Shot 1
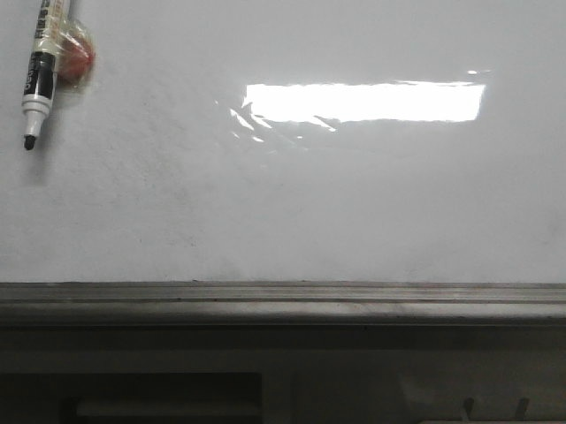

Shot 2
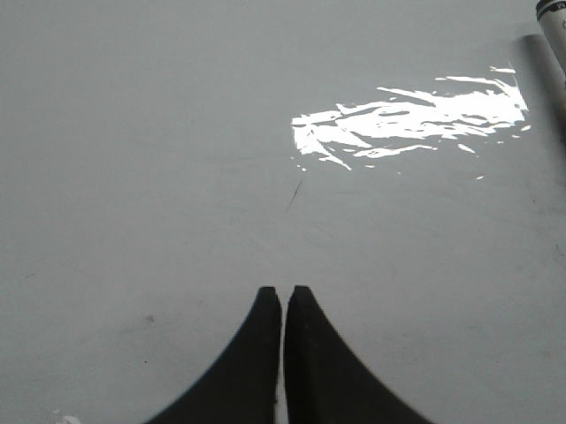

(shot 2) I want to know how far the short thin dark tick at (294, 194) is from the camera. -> about 20.9 centimeters
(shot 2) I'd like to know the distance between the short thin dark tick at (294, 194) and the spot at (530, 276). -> about 11.0 centimeters
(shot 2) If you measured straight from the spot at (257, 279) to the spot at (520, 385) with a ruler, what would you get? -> about 11.6 centimeters
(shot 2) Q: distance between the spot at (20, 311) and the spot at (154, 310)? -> about 5.9 centimeters
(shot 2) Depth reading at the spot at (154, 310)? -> about 19.3 centimeters
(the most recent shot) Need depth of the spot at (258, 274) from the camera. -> about 19.6 centimeters
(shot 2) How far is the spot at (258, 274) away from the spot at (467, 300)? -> about 9.2 centimeters
